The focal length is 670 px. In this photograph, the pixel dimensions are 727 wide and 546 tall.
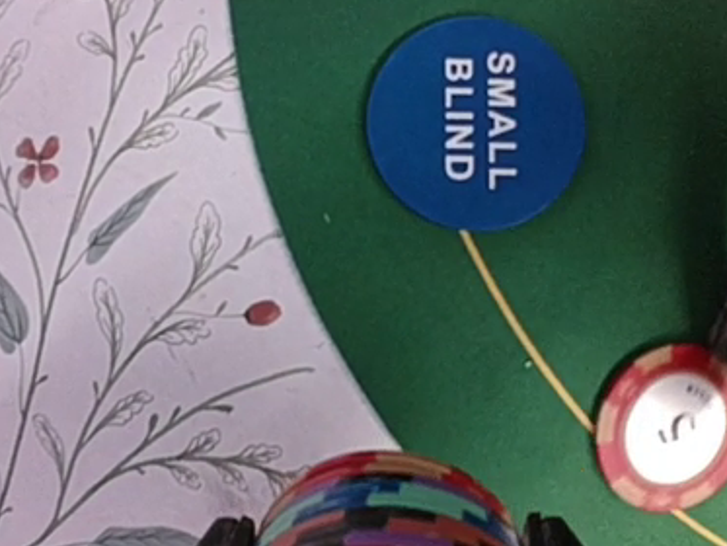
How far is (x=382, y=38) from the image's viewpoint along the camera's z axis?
0.475 ft

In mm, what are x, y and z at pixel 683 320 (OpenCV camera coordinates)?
(73, 12, 141)

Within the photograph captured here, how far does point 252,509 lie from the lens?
147 millimetres

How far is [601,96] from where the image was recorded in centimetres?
14.2

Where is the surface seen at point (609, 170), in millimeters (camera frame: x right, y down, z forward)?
(56, -23, 142)

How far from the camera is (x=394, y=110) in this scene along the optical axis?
14.1 centimetres

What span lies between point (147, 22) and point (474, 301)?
103mm

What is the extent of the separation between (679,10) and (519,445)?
0.11m

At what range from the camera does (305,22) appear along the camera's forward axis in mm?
146

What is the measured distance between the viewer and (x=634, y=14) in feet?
0.47

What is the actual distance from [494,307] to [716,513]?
0.256 ft

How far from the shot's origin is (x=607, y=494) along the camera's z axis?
142 millimetres

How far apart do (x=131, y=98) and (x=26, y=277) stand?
0.05 meters

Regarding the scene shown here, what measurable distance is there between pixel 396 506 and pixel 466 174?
85 millimetres

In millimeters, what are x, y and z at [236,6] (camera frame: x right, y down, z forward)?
(-31, -62, 147)

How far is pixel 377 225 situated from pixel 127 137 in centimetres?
6.3

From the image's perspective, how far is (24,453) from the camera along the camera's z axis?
150mm

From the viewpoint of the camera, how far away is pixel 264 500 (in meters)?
0.15
